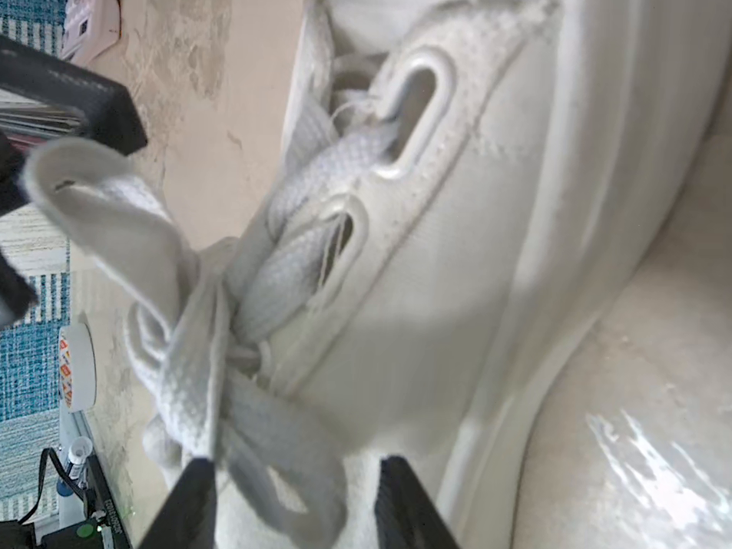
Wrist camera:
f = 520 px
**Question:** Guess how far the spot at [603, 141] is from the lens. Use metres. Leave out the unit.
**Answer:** 0.086

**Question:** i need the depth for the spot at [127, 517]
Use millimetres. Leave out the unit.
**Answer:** 506

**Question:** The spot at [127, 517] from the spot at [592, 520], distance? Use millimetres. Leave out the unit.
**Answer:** 488

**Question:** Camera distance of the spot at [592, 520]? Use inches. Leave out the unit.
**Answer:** 5.7

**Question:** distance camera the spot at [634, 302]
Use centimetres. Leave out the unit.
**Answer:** 12.7

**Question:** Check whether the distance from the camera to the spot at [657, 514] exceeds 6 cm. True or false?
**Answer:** true

